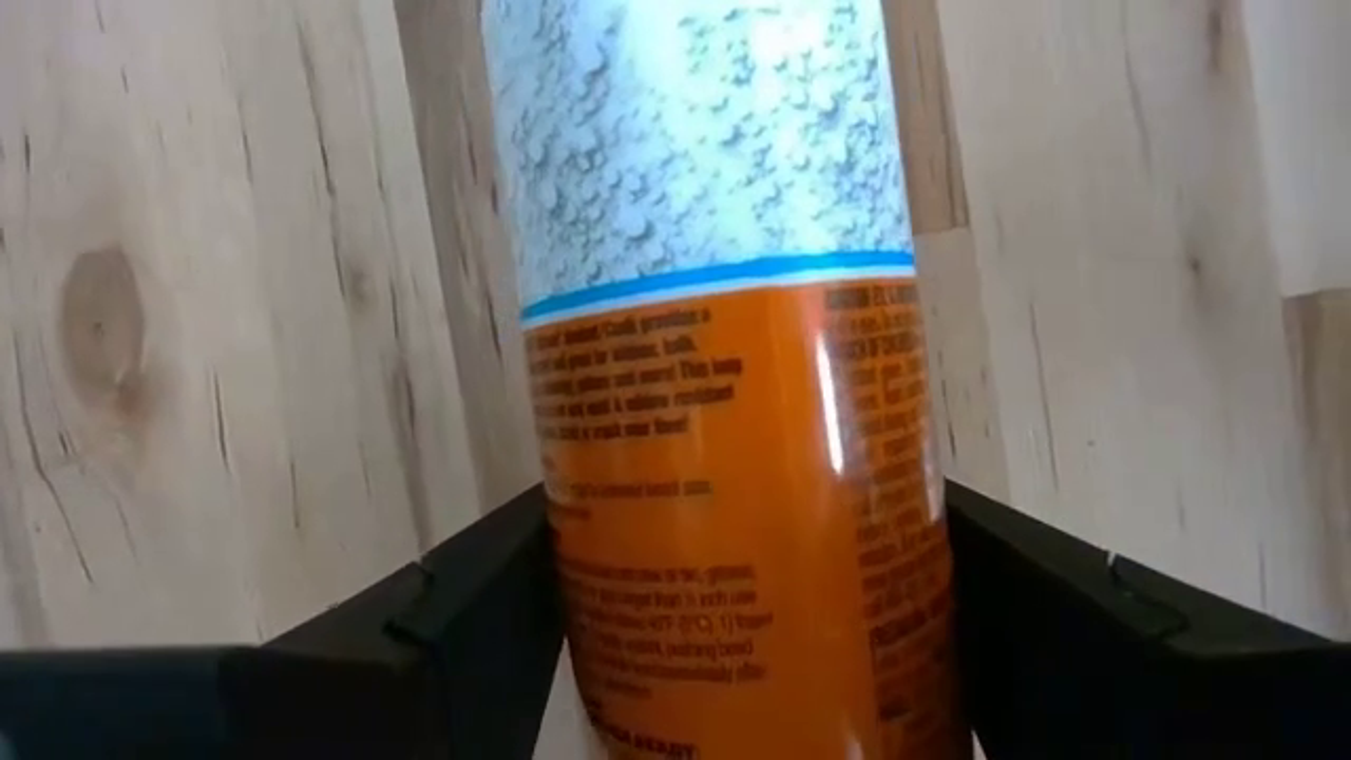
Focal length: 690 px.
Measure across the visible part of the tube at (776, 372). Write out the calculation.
Actual size ≈ 4.6 cm
Edges: (533, 402), (923, 355)
Size in the image = sqrt((923 - 533)^2 + (402 - 355)^2) = 393 px
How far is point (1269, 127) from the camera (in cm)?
11.0
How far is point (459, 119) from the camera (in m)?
0.124
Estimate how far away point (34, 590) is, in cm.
14.0
